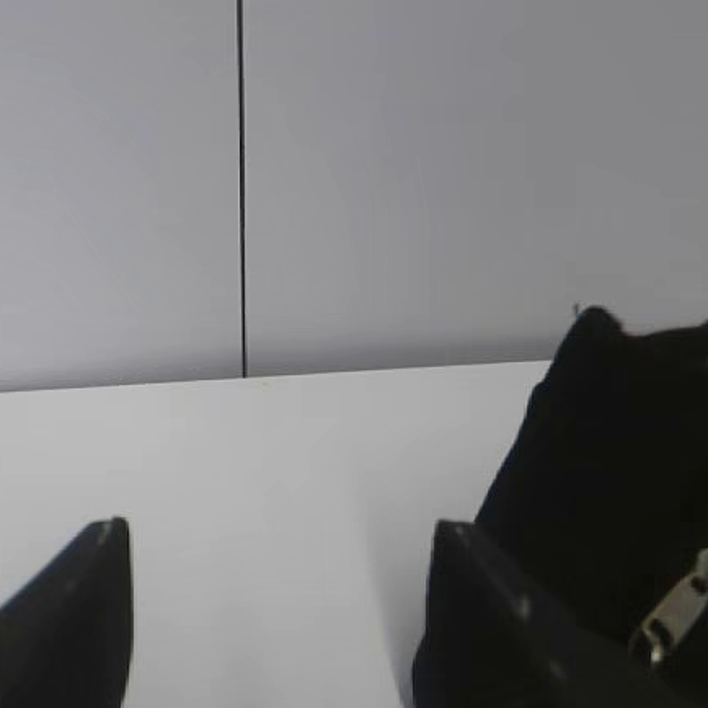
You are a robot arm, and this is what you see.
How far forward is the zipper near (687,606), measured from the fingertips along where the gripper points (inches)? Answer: 2.4
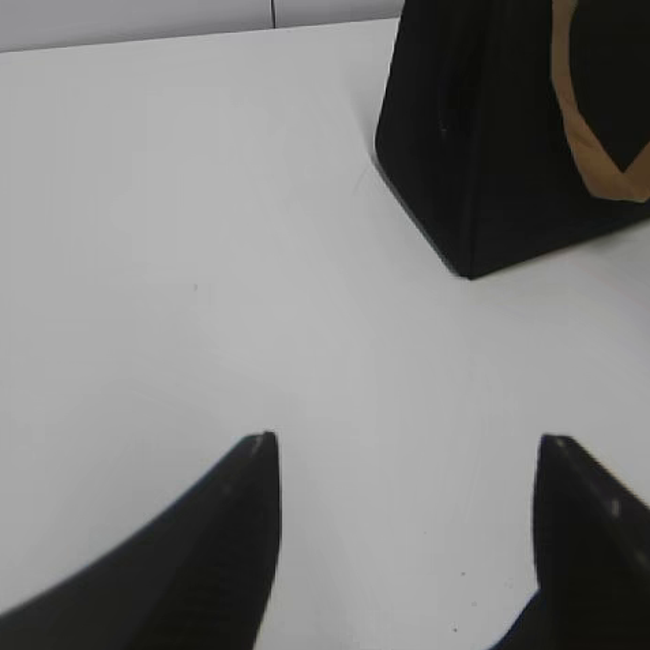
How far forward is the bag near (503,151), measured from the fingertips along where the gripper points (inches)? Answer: 12.6
